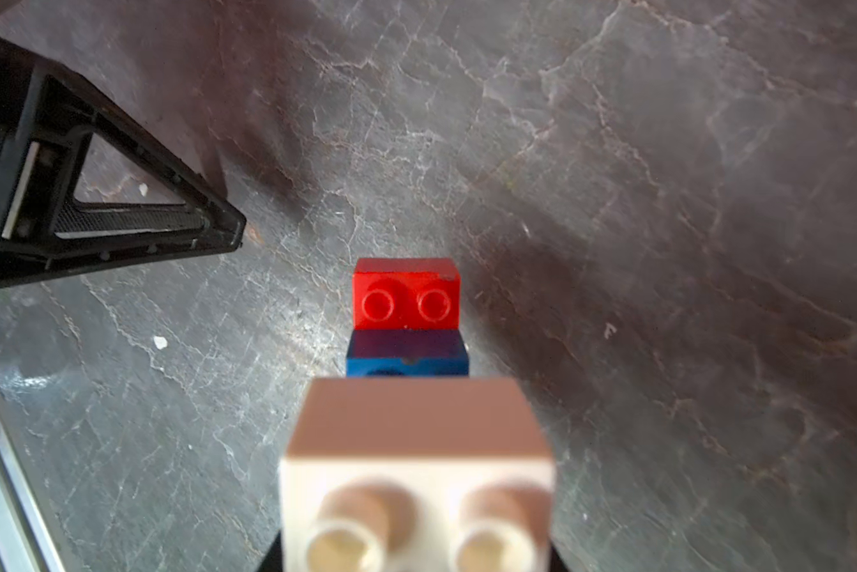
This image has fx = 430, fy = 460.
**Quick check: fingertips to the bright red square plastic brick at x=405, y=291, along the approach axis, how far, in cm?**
about 4.6 cm

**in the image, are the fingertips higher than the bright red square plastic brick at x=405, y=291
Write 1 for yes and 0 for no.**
0

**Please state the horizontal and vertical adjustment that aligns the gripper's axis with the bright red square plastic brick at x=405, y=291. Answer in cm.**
right by 0.1 cm and up by 2.1 cm

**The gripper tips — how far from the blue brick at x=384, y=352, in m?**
about 0.032 m

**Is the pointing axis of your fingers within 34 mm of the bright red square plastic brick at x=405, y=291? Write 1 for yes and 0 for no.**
1

